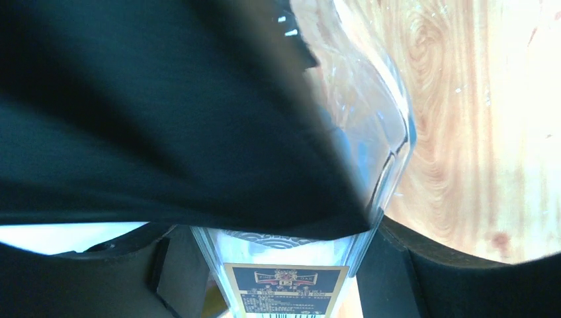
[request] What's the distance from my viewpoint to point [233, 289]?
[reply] approximately 11.7 cm
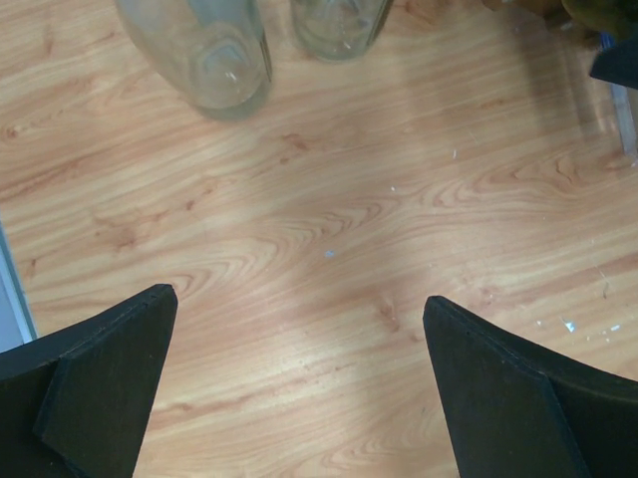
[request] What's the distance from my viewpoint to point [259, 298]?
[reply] approximately 39.8 cm
